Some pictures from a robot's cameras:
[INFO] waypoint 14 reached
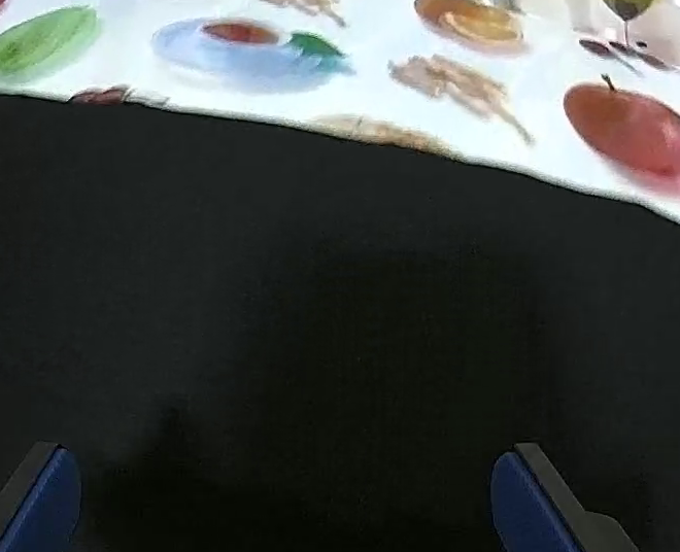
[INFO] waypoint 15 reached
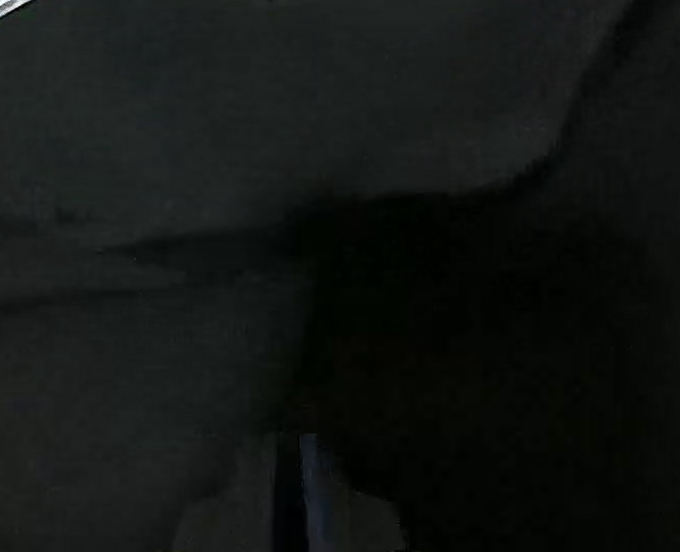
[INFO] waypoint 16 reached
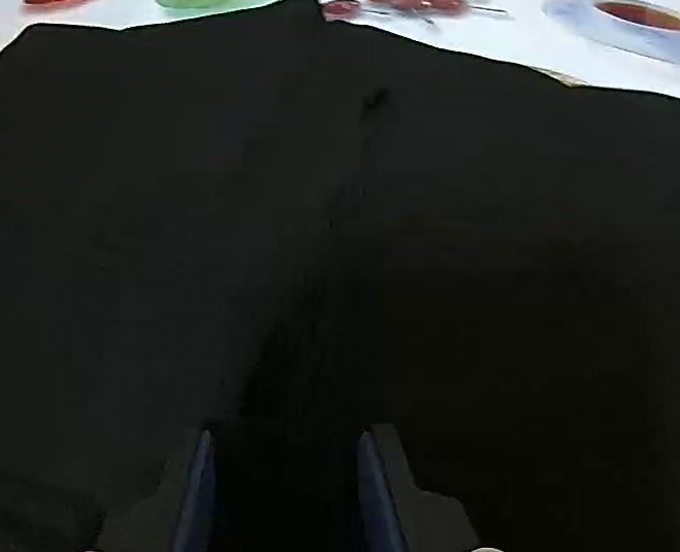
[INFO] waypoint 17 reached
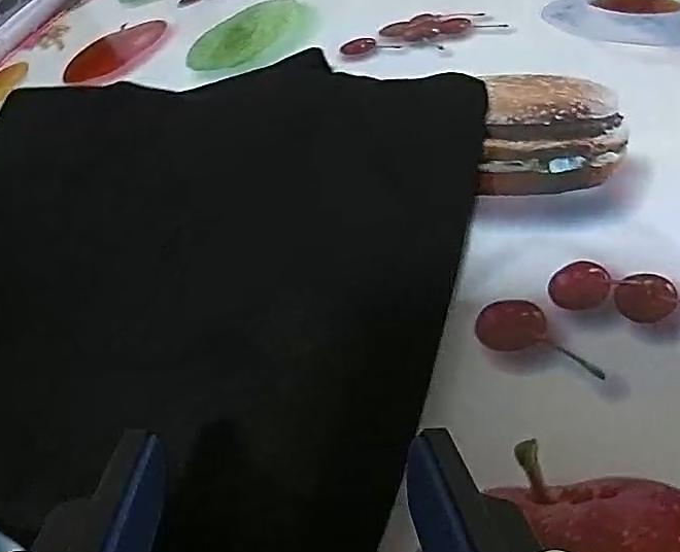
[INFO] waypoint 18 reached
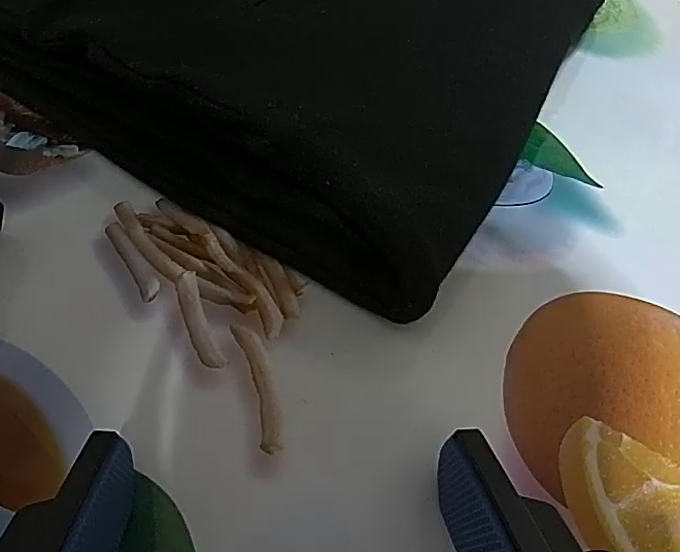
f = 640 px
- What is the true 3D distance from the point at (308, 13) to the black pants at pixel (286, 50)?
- 2.6cm
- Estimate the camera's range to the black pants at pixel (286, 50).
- 16.2cm
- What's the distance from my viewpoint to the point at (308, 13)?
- 18.0cm
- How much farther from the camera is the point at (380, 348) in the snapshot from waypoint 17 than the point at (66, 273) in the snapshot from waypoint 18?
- 2.4cm
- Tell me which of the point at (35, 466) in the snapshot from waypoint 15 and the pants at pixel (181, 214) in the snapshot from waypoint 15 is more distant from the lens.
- The pants at pixel (181, 214) in the snapshot from waypoint 15
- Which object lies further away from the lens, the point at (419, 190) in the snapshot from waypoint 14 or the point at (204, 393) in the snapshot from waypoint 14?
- The point at (419, 190) in the snapshot from waypoint 14
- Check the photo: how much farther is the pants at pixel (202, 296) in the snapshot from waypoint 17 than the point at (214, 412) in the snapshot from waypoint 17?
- 2.9cm
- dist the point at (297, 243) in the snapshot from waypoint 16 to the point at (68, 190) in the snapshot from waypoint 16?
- 8.4cm
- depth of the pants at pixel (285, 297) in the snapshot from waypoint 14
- 21.5cm
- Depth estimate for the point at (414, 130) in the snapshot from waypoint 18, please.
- 15.0cm
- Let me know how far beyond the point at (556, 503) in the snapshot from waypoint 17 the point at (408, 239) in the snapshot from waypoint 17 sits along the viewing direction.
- 5.8cm
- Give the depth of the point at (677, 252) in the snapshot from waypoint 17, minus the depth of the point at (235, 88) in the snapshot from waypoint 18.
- 3.5cm
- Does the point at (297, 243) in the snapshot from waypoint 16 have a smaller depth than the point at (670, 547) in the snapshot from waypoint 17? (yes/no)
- No
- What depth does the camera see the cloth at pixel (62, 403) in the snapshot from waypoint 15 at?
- 15.1cm
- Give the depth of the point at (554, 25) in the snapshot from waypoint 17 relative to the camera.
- 28.7cm
